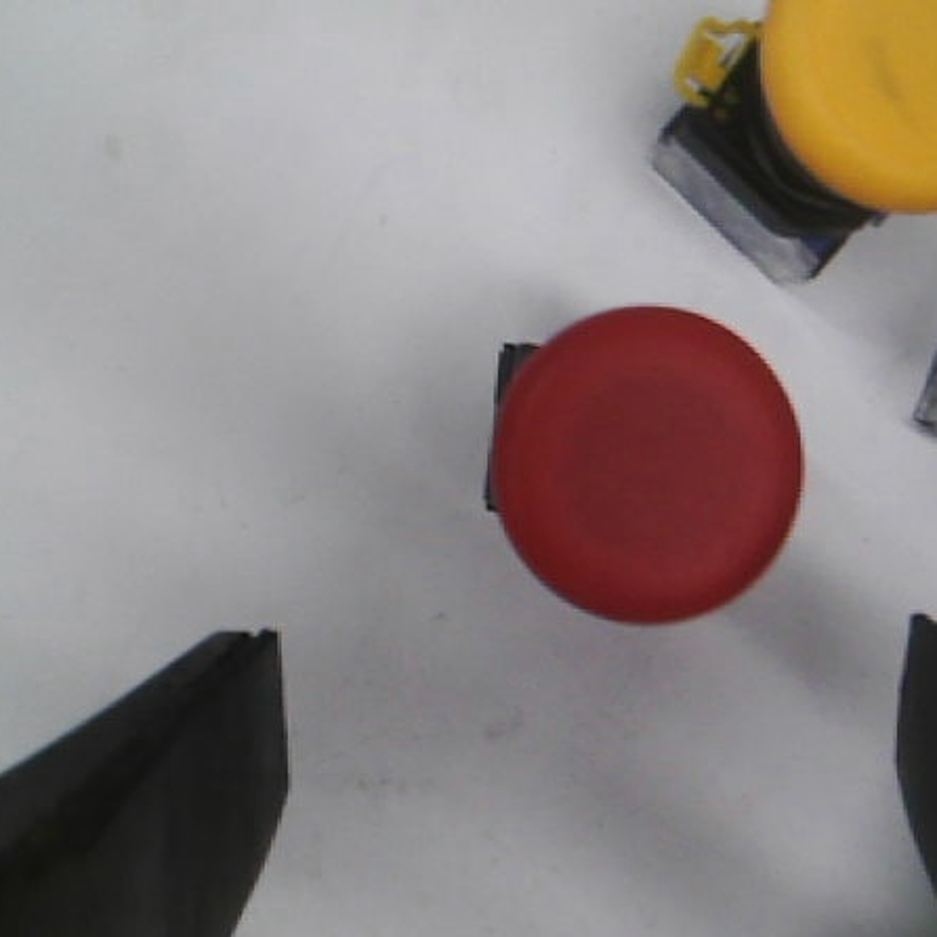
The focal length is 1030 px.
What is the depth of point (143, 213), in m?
0.19
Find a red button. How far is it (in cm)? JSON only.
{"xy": [648, 440], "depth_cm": 12.3}
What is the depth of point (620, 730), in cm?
20.2
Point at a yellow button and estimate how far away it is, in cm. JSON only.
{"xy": [910, 103], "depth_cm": 12.5}
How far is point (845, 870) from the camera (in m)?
0.21
